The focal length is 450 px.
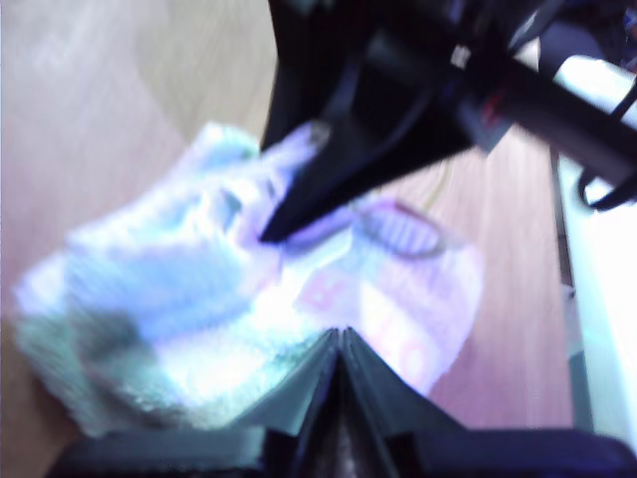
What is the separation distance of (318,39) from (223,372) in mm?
101

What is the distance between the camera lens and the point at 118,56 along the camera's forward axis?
0.650 ft

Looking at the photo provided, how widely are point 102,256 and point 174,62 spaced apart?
12.6 centimetres

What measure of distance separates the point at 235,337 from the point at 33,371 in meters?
0.06

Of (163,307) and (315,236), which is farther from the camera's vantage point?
(315,236)

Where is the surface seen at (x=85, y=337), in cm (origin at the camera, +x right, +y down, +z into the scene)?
(-6.0, 2.3, 11.3)

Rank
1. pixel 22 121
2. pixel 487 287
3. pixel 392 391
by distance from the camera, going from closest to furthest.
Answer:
pixel 392 391 < pixel 22 121 < pixel 487 287

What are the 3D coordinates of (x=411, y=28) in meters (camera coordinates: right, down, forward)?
(0.023, -0.057, 0.119)

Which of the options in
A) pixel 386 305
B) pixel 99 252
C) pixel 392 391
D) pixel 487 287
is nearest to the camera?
pixel 392 391

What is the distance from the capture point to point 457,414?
0.553 feet

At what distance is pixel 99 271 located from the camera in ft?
0.38

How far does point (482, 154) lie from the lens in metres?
0.24

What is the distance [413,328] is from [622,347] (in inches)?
5.75

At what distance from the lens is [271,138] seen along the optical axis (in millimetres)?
156

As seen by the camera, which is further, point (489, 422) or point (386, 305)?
point (489, 422)

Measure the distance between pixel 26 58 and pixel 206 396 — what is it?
0.16 meters

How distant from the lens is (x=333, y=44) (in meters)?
0.14

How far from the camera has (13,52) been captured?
18.1 centimetres

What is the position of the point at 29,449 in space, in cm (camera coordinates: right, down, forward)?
(-7.9, 5.5, 12.1)

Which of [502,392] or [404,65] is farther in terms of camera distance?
[502,392]

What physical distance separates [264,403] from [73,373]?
5.7 centimetres

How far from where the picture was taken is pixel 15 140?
16.3 cm

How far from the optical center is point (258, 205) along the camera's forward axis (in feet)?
0.50
